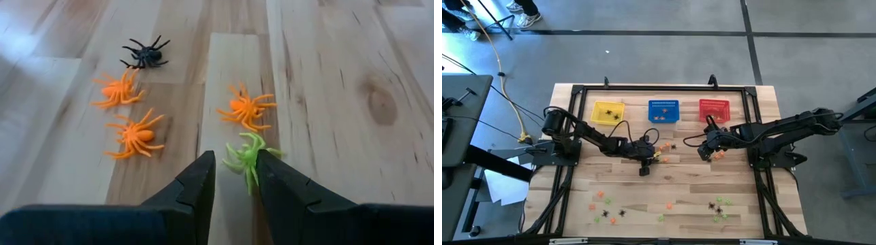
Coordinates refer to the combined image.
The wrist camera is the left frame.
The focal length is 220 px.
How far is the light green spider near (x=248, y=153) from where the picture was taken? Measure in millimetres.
117 millimetres.

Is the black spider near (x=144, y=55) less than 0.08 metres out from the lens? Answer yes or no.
No.

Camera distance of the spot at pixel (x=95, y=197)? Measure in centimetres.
10.8 centimetres.

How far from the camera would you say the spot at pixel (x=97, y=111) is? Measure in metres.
0.132 metres.

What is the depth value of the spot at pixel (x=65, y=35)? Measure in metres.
0.162 metres.

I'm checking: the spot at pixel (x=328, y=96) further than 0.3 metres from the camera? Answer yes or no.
No.

